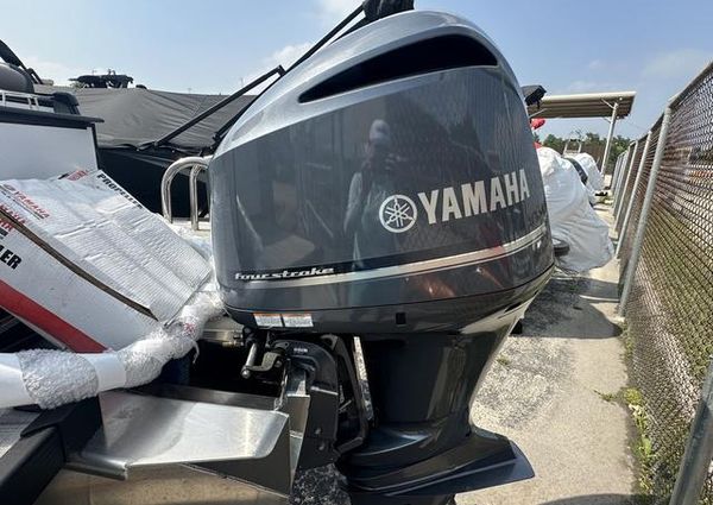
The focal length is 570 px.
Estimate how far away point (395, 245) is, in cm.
196.2
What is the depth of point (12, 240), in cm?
198.0
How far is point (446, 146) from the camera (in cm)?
197.1
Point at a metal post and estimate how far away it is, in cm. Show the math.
Position in the image: (645, 214)
Edges: (622, 314), (669, 105)
Size in the image = √((669 - 622)² + (314 - 105)²) = 214 px
Real size ≈ 170.0 cm
Depth = focal length × real size / size in the image = 570 × 170.0 / 214 = 452.8 cm
